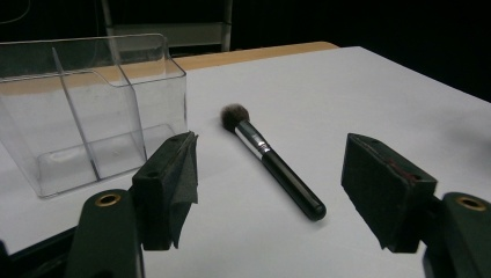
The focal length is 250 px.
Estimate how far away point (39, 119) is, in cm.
16.3
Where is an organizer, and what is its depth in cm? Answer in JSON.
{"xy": [93, 90], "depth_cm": 16.9}
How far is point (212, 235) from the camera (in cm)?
18.9
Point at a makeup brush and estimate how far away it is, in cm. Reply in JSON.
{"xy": [235, 123], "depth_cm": 28.2}
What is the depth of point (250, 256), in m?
0.18
